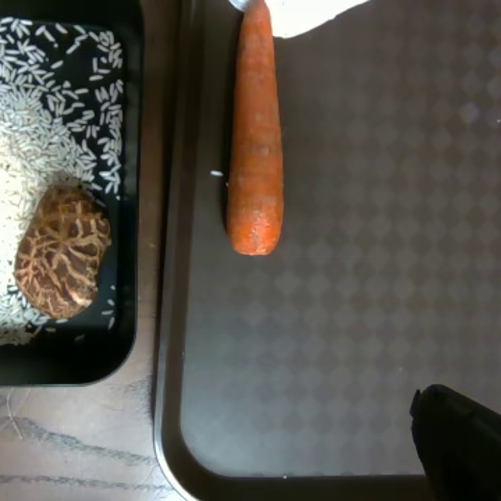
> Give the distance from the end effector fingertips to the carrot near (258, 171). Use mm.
150 millimetres in a straight line.
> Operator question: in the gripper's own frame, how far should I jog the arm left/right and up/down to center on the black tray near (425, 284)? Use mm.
Go 133 millimetres right and 63 millimetres down.
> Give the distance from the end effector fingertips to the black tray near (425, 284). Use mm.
218 millimetres in a straight line.
